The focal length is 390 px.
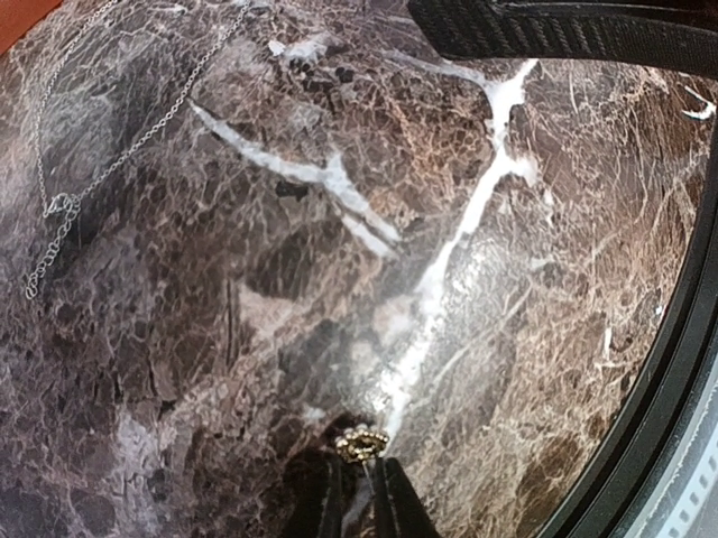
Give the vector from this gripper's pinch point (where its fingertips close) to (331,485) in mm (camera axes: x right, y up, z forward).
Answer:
(-7, 6, -15)

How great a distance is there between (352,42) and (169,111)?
6.0 centimetres

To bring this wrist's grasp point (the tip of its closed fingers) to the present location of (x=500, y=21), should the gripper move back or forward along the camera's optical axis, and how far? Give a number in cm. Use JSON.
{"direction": "back", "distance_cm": 3.7}

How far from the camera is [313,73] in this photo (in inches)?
4.08

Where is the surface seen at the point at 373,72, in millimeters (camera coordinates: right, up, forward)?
(7, 61, 107)

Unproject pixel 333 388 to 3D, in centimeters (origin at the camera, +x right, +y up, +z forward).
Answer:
(-0.4, -3.1, 9.8)

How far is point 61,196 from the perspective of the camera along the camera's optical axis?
0.087m

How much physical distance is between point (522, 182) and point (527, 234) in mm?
17

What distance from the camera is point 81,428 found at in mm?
85

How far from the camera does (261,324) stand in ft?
0.316

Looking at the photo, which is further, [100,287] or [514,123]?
[514,123]

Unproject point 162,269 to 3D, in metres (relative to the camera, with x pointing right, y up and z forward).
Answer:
(-0.049, 0.000, 0.093)

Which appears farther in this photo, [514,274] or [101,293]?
[514,274]

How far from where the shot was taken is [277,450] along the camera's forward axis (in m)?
0.095

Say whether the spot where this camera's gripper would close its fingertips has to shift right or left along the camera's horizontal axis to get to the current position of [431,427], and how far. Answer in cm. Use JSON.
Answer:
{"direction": "right", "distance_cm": 2.1}

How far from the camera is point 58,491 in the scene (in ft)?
0.265

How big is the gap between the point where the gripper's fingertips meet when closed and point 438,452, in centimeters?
2.5

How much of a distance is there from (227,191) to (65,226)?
0.049 meters

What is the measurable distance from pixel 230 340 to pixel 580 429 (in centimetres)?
12.0

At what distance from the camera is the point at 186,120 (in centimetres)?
9.6

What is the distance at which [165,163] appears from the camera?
0.094 metres

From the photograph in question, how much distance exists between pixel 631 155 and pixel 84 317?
0.663ft

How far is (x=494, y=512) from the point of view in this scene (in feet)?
0.342

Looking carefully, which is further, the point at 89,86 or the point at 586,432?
the point at 586,432

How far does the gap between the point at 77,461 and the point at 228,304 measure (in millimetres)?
68
